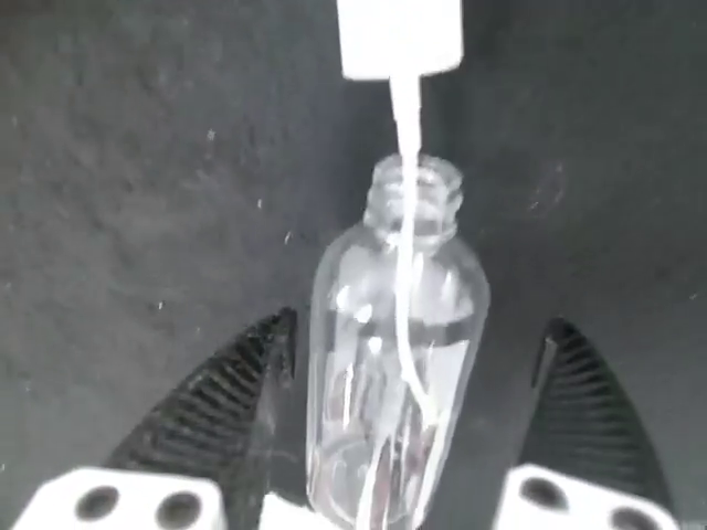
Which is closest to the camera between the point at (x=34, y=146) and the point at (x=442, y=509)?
the point at (x=34, y=146)

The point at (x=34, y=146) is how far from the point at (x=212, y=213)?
1.9 in

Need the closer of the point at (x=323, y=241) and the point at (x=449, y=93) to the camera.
the point at (x=449, y=93)

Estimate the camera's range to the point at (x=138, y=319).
6.6 in

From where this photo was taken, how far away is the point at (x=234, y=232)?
5.7 in

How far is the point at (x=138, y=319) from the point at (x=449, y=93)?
4.7 in

